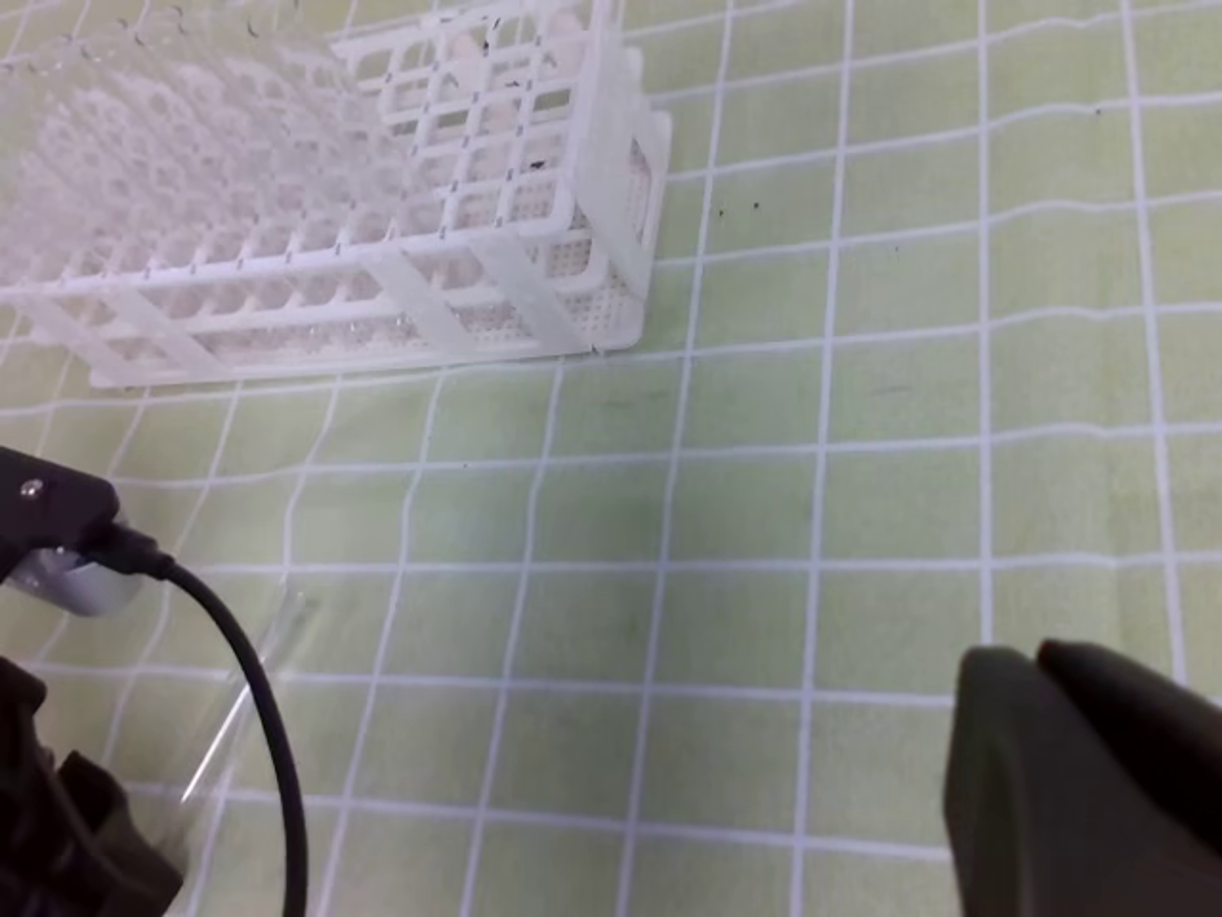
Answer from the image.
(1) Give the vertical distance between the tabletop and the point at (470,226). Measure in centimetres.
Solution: 6.5 cm.
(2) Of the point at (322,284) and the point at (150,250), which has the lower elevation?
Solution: The point at (322,284).
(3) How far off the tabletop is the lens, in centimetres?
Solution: 31.5 cm.
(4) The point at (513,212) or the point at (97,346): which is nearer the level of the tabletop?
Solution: The point at (97,346).
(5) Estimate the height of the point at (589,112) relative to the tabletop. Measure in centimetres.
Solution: 6.6 cm.
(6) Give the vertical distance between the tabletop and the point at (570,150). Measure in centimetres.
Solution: 6.7 cm.
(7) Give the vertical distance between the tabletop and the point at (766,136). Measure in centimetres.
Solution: 0.0 cm.
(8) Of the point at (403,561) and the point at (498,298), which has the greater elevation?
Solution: The point at (498,298).
